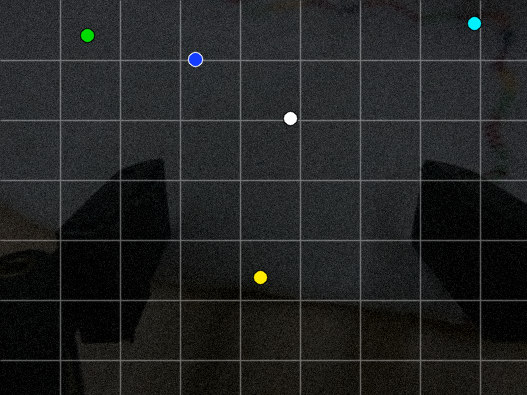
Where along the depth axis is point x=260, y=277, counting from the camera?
0.106 m
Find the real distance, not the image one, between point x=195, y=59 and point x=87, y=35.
0.042 m
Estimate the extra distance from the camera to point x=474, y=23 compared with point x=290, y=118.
0.024 m
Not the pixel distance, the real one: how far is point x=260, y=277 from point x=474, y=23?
0.124 m
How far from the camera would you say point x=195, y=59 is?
0.139 m
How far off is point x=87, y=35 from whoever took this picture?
0.141 m
